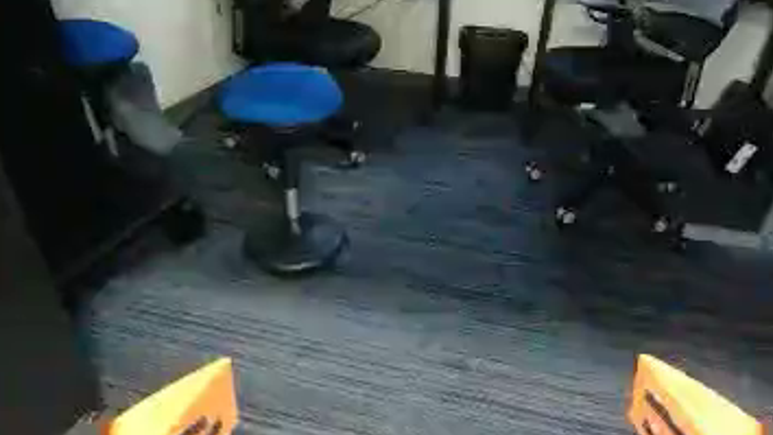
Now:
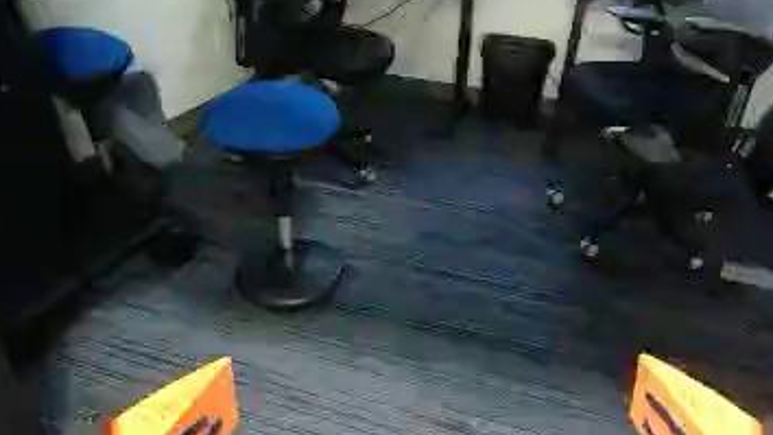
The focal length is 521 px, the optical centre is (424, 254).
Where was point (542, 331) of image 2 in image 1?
[526, 286]
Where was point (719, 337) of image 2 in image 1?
[681, 287]
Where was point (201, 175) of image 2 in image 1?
[200, 160]
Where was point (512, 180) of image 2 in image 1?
[492, 159]
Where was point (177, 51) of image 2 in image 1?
[172, 44]
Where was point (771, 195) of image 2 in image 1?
[727, 167]
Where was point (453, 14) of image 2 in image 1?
[431, 6]
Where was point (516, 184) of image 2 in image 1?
[496, 163]
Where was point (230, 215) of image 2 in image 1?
[232, 195]
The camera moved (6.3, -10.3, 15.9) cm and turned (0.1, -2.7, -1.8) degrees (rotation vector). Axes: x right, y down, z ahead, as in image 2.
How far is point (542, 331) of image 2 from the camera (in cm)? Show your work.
In image 1: (526, 286)
Lens distortion: small
Without the rotation = (526, 286) rotated by (-0.1, 2.7, 1.8) degrees = (551, 291)
Disparity in y = 291 - 331 = -40 px
Pixels from centre = 291 - 254 = 37 px
Depth = (focal length * move down - pixels from centre * move ahead) / disparity = (521 * (-10.3) - 37 * 15.9) / (-40) = (-5366.3 - 588.3) / (-40) = -5954.6 / (-40) = 148.9 cm
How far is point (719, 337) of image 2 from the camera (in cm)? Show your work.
In image 1: (681, 287)
Lens distortion: small
Without the rotation = (681, 287) rotated by (-0.1, 2.7, 1.8) degrees = (711, 297)
Disparity in y = 297 - 337 = -40 px
Pixels from centre = 297 - 254 = 43 px
Depth = (focal length * move down - pixels from centre * move ahead) / disparity = (521 * (-10.3) - 43 * 15.9) / (-40) = (-5366.3 - 683.7) / (-40) = -6050 / (-40) = 151.2 cm
